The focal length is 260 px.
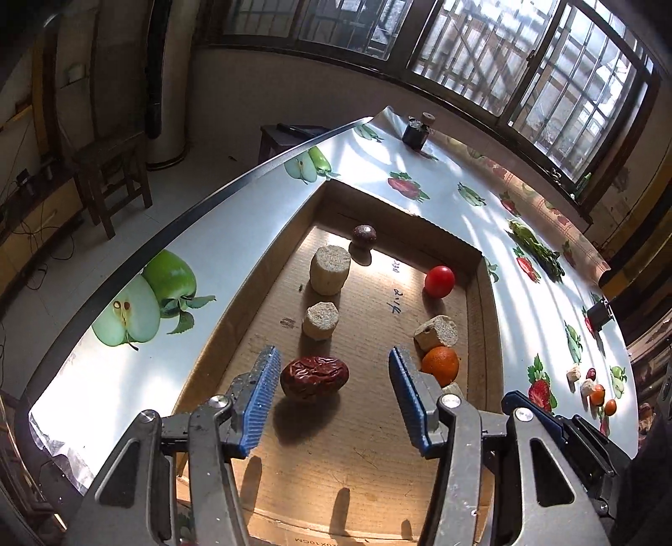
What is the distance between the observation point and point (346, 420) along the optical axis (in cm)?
15.5

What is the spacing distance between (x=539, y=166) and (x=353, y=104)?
1000mm

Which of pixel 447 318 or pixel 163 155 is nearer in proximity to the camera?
pixel 447 318

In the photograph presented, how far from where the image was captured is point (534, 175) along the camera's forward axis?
923mm

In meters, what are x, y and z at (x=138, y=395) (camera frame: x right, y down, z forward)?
(-0.125, 0.071, 0.118)

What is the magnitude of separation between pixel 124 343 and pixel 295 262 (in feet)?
0.51

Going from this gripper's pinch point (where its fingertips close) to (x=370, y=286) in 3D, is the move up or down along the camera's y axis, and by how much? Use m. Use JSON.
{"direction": "up", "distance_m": 0.032}

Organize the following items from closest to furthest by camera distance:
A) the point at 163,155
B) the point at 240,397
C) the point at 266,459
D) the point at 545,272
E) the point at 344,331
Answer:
the point at 240,397, the point at 266,459, the point at 344,331, the point at 545,272, the point at 163,155

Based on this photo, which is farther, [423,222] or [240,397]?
[423,222]

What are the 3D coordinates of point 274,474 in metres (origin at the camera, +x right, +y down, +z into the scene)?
(-0.037, 0.116, 0.121)

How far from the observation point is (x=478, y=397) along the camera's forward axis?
0.585 ft

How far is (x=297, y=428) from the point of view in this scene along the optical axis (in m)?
0.14

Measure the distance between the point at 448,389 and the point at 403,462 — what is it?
6.1cm

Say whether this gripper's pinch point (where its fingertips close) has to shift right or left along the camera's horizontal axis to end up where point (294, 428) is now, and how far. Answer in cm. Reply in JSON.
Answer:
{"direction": "left", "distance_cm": 2.5}

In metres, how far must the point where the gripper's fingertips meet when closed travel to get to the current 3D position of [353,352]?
0.06

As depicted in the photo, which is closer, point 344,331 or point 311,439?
point 311,439

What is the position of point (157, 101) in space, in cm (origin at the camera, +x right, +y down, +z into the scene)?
(-105.5, -108.1, 96.9)

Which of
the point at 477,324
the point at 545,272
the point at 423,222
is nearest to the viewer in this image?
the point at 477,324

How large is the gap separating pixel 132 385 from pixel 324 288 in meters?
0.16

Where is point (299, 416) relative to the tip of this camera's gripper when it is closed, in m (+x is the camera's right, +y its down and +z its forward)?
(-0.022, 0.051, 0.018)

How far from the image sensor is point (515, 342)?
0.817ft

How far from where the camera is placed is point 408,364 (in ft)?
0.33

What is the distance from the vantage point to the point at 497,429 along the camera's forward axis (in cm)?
6.3

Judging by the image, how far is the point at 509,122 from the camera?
906 millimetres

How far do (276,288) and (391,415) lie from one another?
0.13m

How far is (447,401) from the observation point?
7.5cm

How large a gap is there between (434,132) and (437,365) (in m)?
0.64
